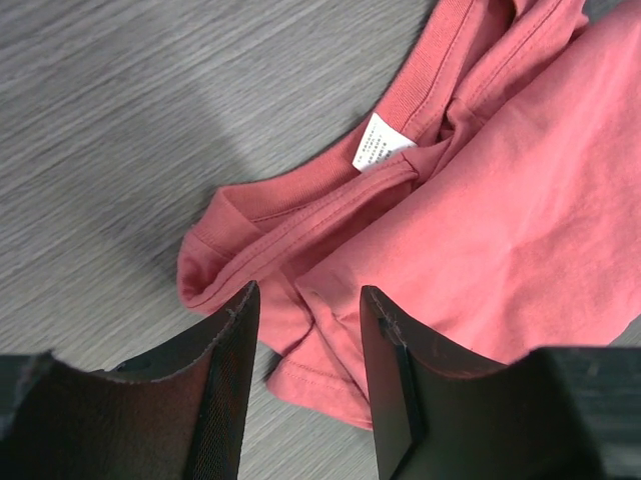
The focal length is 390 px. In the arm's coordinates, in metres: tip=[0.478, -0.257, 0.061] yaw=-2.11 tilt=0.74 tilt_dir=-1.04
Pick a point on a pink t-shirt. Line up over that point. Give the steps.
Pink t-shirt: pixel (497, 229)
Spot straight below the gripper: (291, 273)
Offset right in the picture ≈ 0.107 m
Offset up in the picture ≈ 0.013 m
Picture right, in the arm's axes = (cos(yaw), sin(yaw)) = (cos(-2.11), sin(-2.11)) = (-0.513, -0.858)
Picture up, in the arm's axes = (-sin(yaw), cos(yaw)) = (0.858, -0.513)
Move = offset right × picture right + offset up × picture up = 0.107 × (-0.513, -0.858) + 0.013 × (0.858, -0.513) = (-0.044, -0.098) m
Goal = tip + move = (0.478, -0.257) + (-0.044, -0.098) = (0.434, -0.355) m
Length of the move = √((-0.044)² + (-0.098)²) = 0.107 m
Lined up to begin with (within 0.02 m)? 0.107 ≥ 0.02, so no
